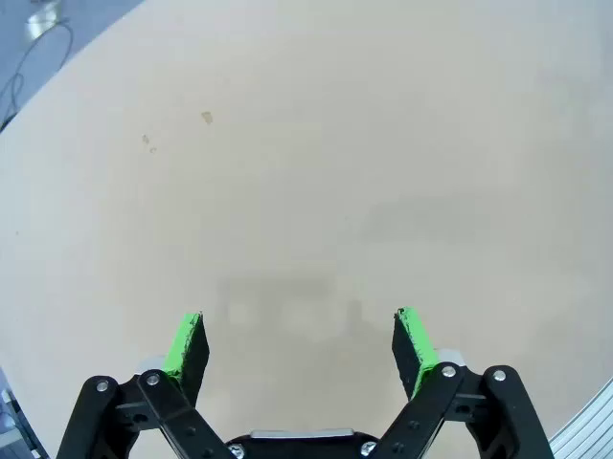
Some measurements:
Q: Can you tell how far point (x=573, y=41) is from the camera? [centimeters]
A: Around 24.0 centimeters.
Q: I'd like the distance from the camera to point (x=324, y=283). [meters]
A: That's 0.245 meters.
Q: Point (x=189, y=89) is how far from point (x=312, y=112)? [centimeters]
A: Approximately 11.1 centimeters.
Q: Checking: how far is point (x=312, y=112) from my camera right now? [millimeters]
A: Maybe 257 millimeters.
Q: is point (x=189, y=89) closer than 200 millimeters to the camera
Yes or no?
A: No
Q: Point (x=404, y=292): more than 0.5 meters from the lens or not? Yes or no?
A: No
